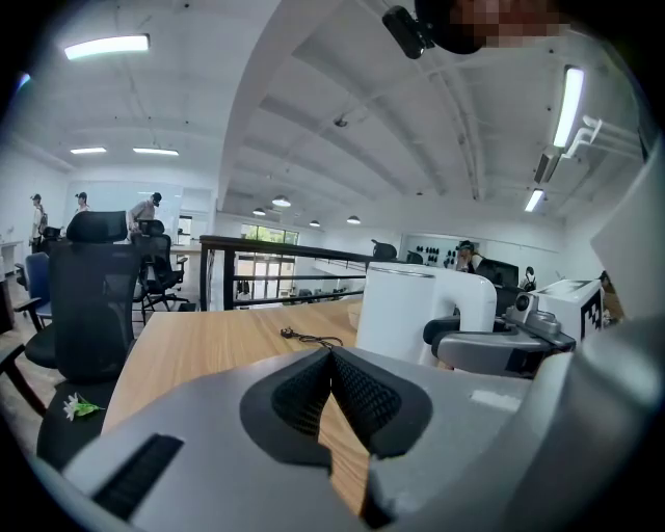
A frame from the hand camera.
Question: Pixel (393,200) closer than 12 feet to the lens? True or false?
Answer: False.

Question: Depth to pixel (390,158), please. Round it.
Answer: Approx. 11 feet.

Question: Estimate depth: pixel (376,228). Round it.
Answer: Approx. 19 feet.

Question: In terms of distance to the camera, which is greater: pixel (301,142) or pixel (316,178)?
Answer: Pixel (316,178).

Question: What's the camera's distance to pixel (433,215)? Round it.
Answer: Approx. 15 feet.

